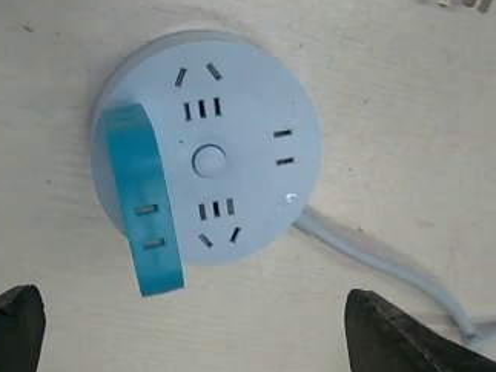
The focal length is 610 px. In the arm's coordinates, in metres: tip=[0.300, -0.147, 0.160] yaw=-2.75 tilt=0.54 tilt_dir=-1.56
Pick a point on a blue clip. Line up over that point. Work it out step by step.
Blue clip: pixel (131, 143)
Going straight down, the gripper lands at: (162, 217)
Error right in the image ≈ -0.008 m
Error up in the image ≈ 0.025 m
Image right, in the arm's axes = (cos(yaw), sin(yaw)) = (cos(-2.75), sin(-2.75)) = (-0.924, -0.382)
Image up, in the arm's axes = (-sin(yaw), cos(yaw)) = (0.382, -0.924)
Move = error right * image right + error up * image up = -0.008 * (-0.924, -0.382) + 0.025 * (0.382, -0.924) = (0.017, -0.020) m
Goal = tip + move = (0.300, -0.147) + (0.017, -0.020) = (0.317, -0.167) m
Distance to move = sqrt(0.017^2 + (-0.020)^2) = 0.026 m
Lined up to begin with (within 0.02 m)? 0.026 >= 0.02, so no
